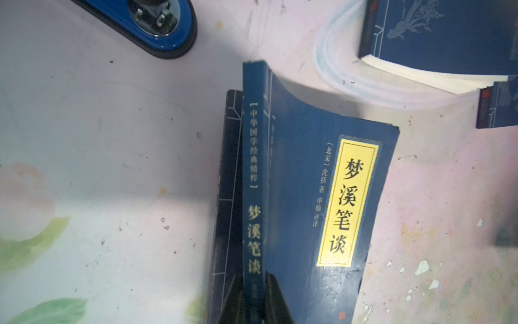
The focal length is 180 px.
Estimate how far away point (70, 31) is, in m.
0.108
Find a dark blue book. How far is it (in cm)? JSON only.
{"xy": [317, 157], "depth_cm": 12.7}
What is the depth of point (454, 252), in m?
0.225
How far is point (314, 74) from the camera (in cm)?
14.8
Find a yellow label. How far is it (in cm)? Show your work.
Position in the image: (357, 153)
Endpoints: (335, 266), (359, 141)
Span in the image = √((359 - 335)² + (266 - 141)²) = 127 px
Actual span ≈ 9.3 cm
Distance from the camera = focal length · actual span / span in the image = 180 · 9.3 / 127 = 13.2 cm
